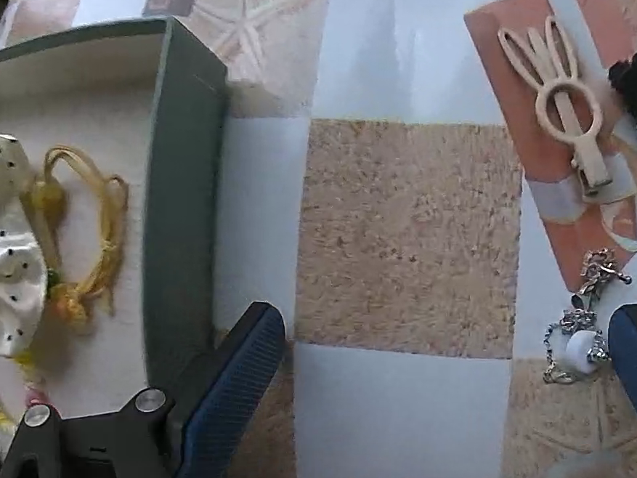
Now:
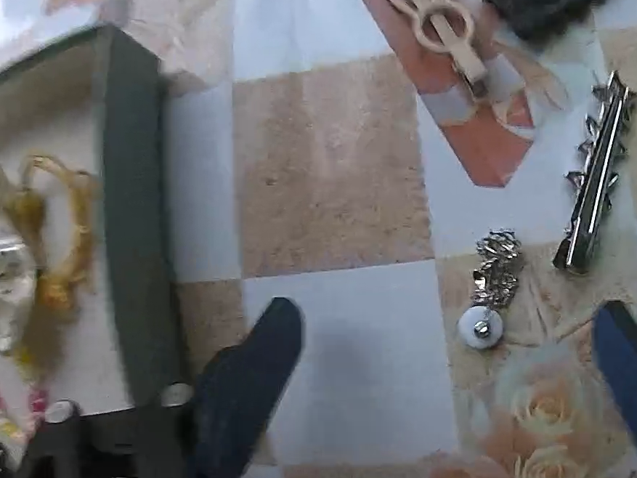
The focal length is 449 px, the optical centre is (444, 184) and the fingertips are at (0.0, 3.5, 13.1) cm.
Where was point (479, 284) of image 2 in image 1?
[548, 388]
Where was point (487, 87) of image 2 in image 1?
[602, 189]
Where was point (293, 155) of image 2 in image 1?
[373, 219]
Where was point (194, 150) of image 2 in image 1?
[256, 185]
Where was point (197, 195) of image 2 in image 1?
[254, 237]
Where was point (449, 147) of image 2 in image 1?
[549, 245]
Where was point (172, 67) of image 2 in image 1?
[238, 77]
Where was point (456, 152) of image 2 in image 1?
[555, 252]
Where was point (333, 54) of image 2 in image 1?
[435, 110]
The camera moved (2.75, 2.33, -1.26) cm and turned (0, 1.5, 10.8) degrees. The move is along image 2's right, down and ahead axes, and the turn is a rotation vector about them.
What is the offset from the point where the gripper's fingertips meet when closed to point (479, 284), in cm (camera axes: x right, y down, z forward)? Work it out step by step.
Same point in image 1: (548, 388)
Lens distortion: too large to triangulate
Depth by eye ≈ 13.1 cm
Right of the camera = (x - centre x) × depth / focal length = (479 - 444) × 13.1 / 449 = 1.0 cm
Down from the camera = (y - centre y) × depth / focal length = (284 - 184) × 13.1 / 449 = 2.9 cm
From the fingertips = (right, down, depth) - fingertips = (1.0, 2.9, 13.1) - (0.0, 3.5, 13.1) = (1.0, -0.6, 0.0) cm
Between the fingers? yes
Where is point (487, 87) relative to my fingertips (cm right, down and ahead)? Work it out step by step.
Same point in image 1: (602, 189)
Lens distortion: small
Without the rotation = (602, 189) rotated by (0, -1.5, -10.8) degrees = (587, 161)
Parallax in x = 587 - 487 = 100 px
Pixels from centre = 587 - 444 = 143 px
Depth = (focal length × move right - pixels from centre × move ahead) / parallax = (449 × 2.75 - 143 × (-1.26)) / 100 = (1234.75 - (-180.18)) / 100 = 1414.93 / 100 = 14.1 cm
Right of the camera = (x - centre x) × depth / focal length = (487 - 444) × 14.1 / 449 = 1.4 cm
Down from the camera = (y - centre y) × depth / focal length = (87 - 184) × 14.1 / 449 = -3.0 cm
From the fingertips = (right, down, depth) - fingertips = (1.4, -3.0, 14.1) - (0.0, 3.5, 13.1) = (1.4, -6.5, 1.0) cm
Between the fingers? no
